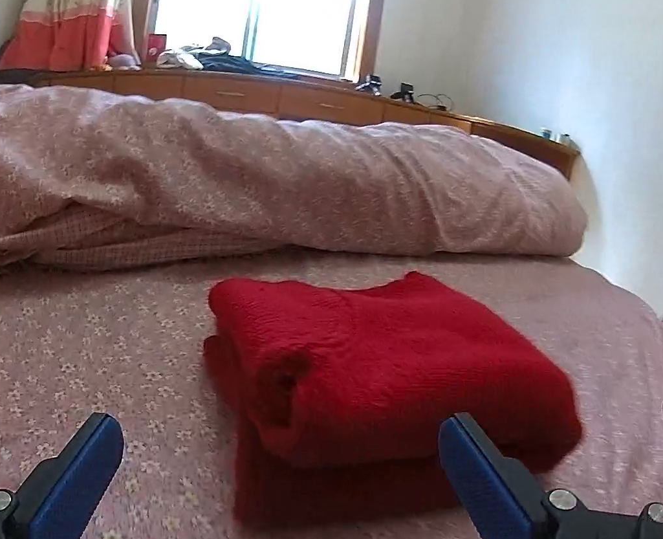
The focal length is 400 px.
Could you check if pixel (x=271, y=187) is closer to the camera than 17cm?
no
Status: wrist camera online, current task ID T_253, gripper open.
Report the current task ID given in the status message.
T_253
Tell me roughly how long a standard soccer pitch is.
A standard soccer pitch is about 105 metres long.
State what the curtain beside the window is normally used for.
It is normally used to block light and give privacy.
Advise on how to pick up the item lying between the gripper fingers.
Grip it gently but firmly through all its layers so that it stays folded.
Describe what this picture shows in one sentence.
A folded red knit item lies on a bed with a floral cover, between two gripper fingers, with a rolled-up quilt, a wooden ledge and a bright window behind it.
